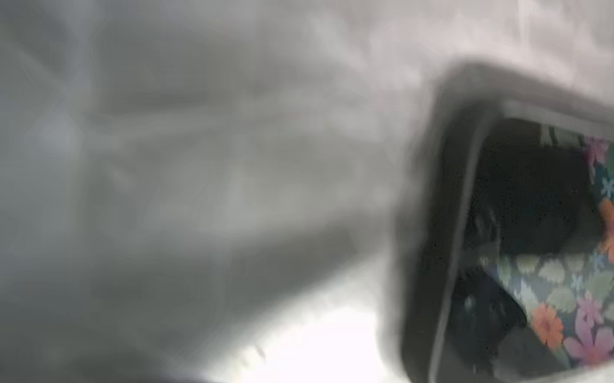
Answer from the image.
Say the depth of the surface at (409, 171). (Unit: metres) It's 0.112 m away.
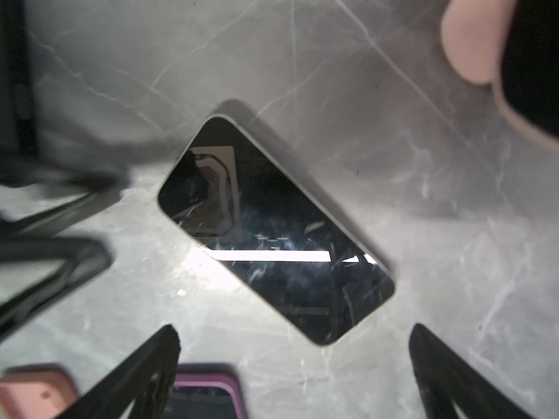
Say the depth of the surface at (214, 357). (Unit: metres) It's 0.187 m away.
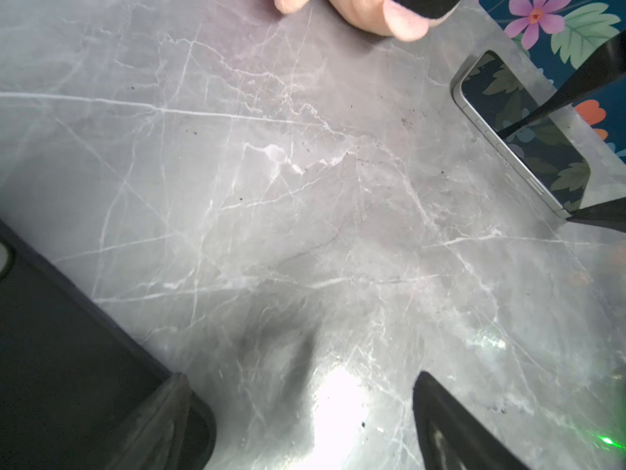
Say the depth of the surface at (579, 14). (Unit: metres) It's 0.297 m away.
